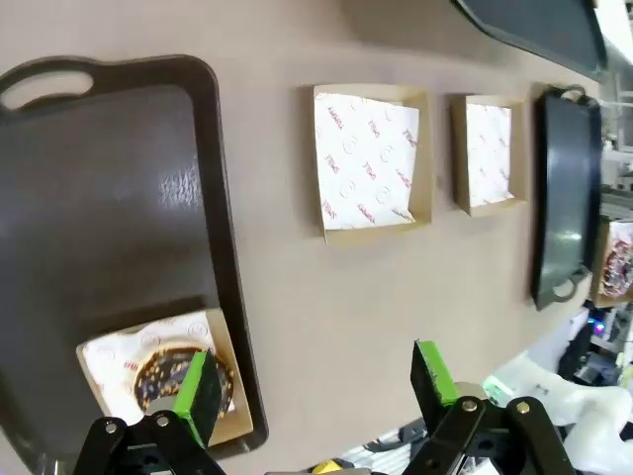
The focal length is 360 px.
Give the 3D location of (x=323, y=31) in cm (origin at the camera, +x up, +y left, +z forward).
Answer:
(20.3, -0.8, 30.4)

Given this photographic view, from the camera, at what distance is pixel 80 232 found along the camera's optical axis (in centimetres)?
25.0

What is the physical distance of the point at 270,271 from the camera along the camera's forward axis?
1.097 feet

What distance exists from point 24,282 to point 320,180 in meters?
0.289

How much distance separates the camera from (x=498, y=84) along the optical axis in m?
0.421

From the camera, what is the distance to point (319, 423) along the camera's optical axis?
40.6cm

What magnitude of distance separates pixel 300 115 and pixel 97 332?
0.886ft

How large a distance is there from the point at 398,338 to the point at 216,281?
242mm

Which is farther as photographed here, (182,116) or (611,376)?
(611,376)

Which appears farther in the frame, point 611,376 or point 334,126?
point 611,376

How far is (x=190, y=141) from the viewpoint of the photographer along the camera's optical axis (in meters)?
0.275

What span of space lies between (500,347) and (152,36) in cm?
66.1

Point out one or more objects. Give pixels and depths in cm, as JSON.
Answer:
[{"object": "dark brown tray", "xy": [99, 198], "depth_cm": 25.2}, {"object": "chocolate-brown glazed donut", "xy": [159, 371], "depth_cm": 27.3}]

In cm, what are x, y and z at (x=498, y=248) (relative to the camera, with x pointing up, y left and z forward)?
(-1.0, -27.1, 48.3)

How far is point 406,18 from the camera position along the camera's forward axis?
1.111ft

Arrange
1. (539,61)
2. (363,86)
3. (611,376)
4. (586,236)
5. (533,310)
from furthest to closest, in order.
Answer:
(611,376) > (586,236) > (533,310) > (539,61) > (363,86)

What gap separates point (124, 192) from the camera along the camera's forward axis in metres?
0.260

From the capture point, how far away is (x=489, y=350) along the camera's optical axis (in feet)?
1.756
